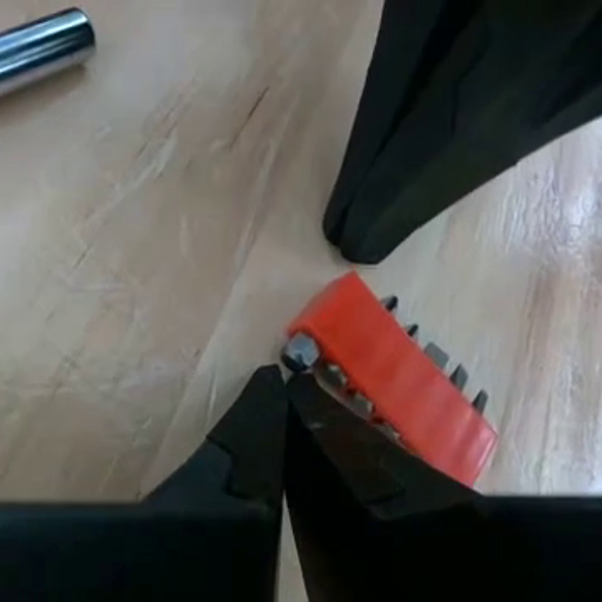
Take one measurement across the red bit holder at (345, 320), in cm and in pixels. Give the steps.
Real span ≈ 4.7 cm
Edge pixels: (312, 299), (486, 459)
Span in pixels = √((486 − 312)² + (459 − 299)²) = 236 px
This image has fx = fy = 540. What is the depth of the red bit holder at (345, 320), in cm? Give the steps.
Depth = focal length × real span ÷ span in pixels = 540 × 4.7 ÷ 236 = 10.8 cm
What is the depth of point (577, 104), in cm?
8.9
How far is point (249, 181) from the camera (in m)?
0.108
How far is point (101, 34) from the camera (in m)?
0.106
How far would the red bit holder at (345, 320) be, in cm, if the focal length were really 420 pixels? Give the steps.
Depth = focal length × real span ÷ span in pixels = 420 × 4.7 ÷ 236 = 8.4 cm
